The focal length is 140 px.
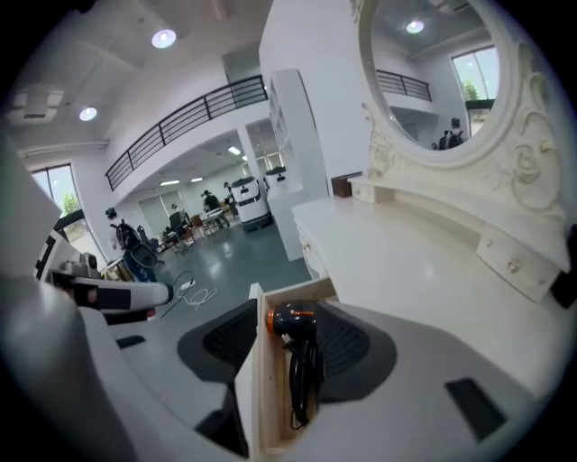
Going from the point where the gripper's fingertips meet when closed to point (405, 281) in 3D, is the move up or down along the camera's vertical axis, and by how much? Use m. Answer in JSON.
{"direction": "down", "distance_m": 0.026}

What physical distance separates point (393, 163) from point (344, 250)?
0.43m

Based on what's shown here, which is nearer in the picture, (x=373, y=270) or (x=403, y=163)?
(x=373, y=270)

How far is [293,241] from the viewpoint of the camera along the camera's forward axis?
1454mm

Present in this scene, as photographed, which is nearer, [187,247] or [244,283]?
[244,283]

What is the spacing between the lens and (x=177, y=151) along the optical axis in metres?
2.63

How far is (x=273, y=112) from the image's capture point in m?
1.35

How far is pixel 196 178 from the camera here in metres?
3.91

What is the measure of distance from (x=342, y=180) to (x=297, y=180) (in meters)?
1.22

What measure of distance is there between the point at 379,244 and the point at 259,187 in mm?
2788

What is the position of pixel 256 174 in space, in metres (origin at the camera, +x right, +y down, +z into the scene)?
(-0.749, -1.454, 3.119)

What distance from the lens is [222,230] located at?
360.8 cm

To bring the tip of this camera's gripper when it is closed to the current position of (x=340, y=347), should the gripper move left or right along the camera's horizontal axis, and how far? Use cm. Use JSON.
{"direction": "right", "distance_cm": 3.7}

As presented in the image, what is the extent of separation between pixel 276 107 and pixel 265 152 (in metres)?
3.19

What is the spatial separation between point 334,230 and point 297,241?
3.507ft

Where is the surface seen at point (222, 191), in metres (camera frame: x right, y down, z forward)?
(-2.208, -1.448, 4.267)

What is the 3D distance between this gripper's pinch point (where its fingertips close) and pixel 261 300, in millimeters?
225

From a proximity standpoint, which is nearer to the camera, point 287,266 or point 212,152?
point 287,266

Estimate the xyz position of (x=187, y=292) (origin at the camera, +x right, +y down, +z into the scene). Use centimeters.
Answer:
(-133.6, 78.0, 149.8)

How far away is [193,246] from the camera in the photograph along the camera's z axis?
3142mm

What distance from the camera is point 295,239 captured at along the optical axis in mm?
1446

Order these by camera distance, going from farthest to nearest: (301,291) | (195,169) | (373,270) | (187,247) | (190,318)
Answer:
(195,169), (187,247), (190,318), (301,291), (373,270)

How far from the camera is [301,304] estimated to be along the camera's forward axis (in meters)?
0.26

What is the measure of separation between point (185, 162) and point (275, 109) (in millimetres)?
3680

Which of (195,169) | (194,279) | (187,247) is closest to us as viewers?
(194,279)

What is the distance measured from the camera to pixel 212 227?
11.949 ft

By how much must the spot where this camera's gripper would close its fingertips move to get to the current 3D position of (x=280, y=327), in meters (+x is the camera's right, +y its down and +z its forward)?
(-0.005, 0.127, 0.129)
